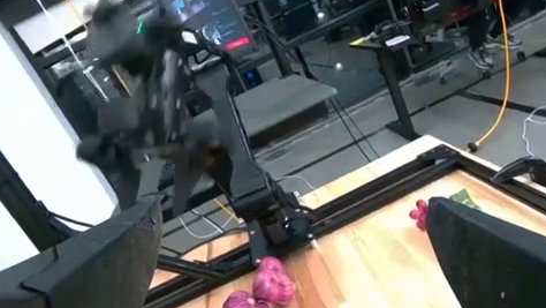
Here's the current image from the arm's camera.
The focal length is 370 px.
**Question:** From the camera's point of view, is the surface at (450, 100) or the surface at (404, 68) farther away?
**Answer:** surface at (404, 68)

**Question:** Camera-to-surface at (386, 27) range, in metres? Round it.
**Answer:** 2.6

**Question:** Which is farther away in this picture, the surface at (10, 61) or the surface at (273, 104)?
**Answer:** surface at (10, 61)

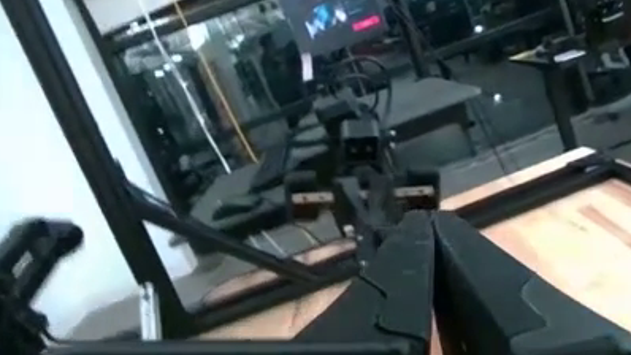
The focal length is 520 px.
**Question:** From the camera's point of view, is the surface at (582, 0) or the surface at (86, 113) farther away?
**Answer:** surface at (582, 0)

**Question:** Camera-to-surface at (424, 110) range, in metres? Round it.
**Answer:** 1.2

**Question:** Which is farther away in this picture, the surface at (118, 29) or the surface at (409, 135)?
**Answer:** surface at (118, 29)

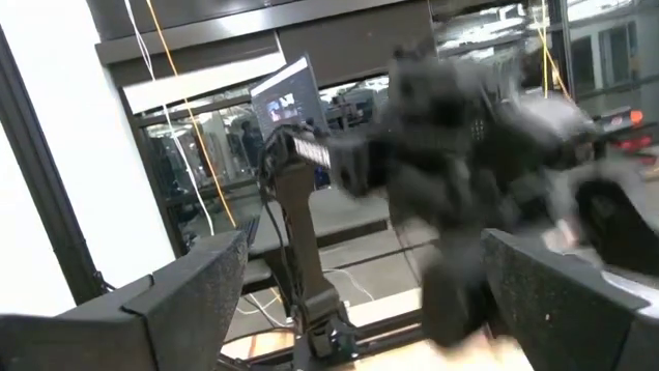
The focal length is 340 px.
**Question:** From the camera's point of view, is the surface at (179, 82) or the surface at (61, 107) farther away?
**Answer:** surface at (179, 82)

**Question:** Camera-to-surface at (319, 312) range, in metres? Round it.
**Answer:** 0.6

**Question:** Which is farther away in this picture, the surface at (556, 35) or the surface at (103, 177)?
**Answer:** surface at (556, 35)

